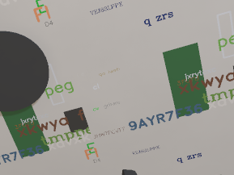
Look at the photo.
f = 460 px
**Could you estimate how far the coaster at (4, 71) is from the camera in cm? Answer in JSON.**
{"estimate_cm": 45.3}

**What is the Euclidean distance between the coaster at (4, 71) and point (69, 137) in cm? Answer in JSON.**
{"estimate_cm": 11.0}

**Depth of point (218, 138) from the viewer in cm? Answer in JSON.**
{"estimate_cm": 53.6}

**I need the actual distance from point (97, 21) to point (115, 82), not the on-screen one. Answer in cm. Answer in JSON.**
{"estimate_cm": 7.1}

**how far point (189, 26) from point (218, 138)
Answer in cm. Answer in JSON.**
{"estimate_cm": 14.4}

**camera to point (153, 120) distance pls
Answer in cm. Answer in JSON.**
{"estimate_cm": 51.3}

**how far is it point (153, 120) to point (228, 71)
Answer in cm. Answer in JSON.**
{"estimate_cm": 9.2}

